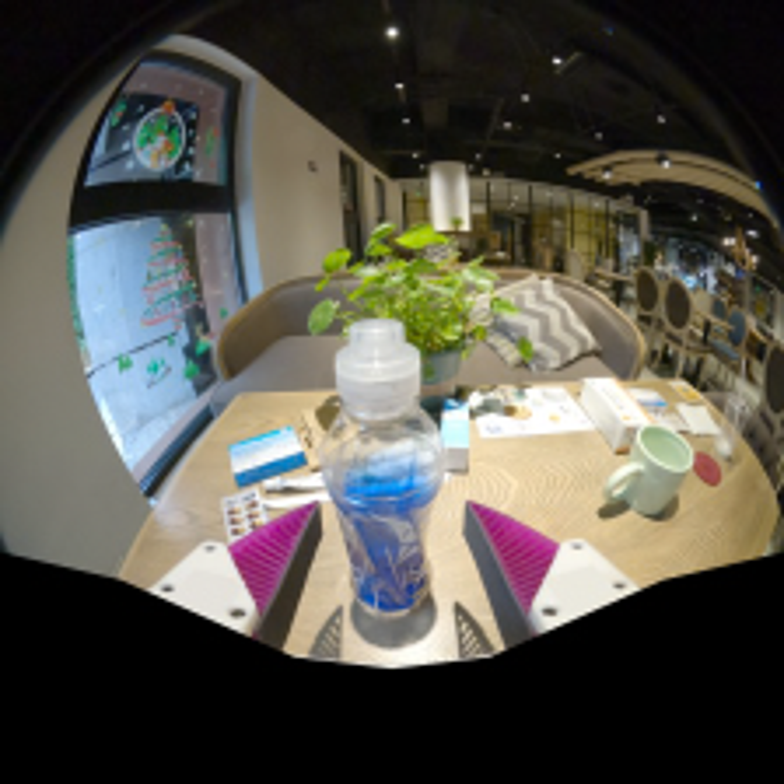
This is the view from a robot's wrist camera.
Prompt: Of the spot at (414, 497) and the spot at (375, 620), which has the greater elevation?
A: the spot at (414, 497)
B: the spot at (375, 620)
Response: A: the spot at (414, 497)

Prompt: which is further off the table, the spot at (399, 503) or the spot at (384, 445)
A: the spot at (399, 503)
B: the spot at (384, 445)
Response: B: the spot at (384, 445)

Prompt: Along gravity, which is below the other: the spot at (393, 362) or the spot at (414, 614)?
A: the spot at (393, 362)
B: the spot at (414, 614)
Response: B: the spot at (414, 614)

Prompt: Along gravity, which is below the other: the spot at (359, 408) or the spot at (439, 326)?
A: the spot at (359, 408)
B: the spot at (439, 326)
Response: B: the spot at (439, 326)

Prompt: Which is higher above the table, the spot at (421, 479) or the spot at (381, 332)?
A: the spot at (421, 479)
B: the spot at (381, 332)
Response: B: the spot at (381, 332)

